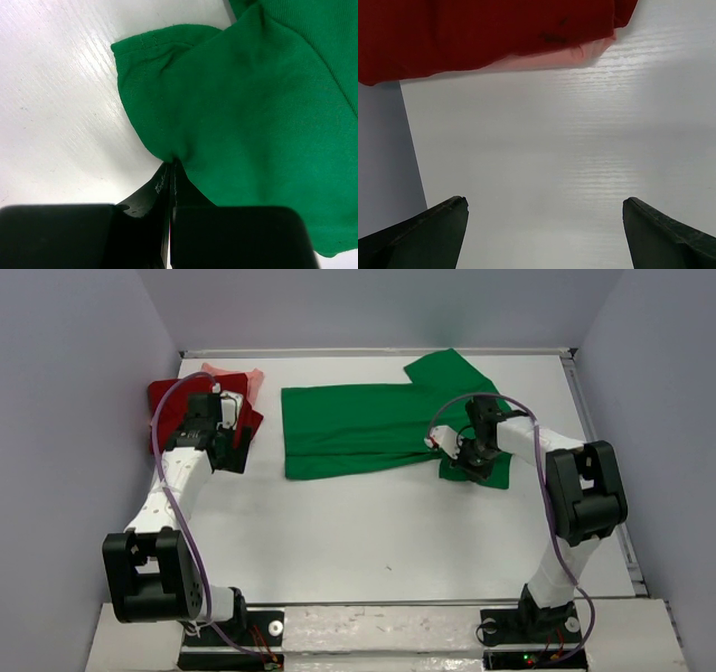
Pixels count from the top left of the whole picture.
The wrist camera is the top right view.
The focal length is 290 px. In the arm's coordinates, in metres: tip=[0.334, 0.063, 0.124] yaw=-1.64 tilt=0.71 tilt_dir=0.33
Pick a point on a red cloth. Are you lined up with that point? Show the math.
Red cloth: pixel (463, 24)
Going straight down, the gripper lands at: (588, 157)
Gap right in the image ≈ -0.072 m
Gap up in the image ≈ 0.099 m
Image right, in the arm's axes = (cos(yaw), sin(yaw)) = (cos(-1.64), sin(-1.64)) = (-0.069, -0.998)
Image up, in the arm's axes = (-sin(yaw), cos(yaw)) = (0.998, -0.069)
Move = gap right × image right + gap up × image up = -0.072 × (-0.069, -0.998) + 0.099 × (0.998, -0.069) = (0.104, 0.065) m
New position = tip + move = (0.334, 0.063) + (0.104, 0.065) = (0.438, 0.128) m
Length of the move = √(0.104² + 0.065²) = 0.123 m
Lined up (within 0.02 m)? 0.123 ≥ 0.02, so no
